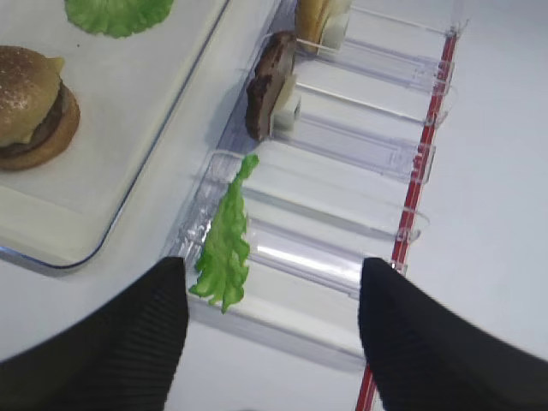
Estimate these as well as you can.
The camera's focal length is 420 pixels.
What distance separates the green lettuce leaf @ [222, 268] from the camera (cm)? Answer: 28 cm
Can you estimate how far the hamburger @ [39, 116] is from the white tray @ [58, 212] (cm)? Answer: 8 cm
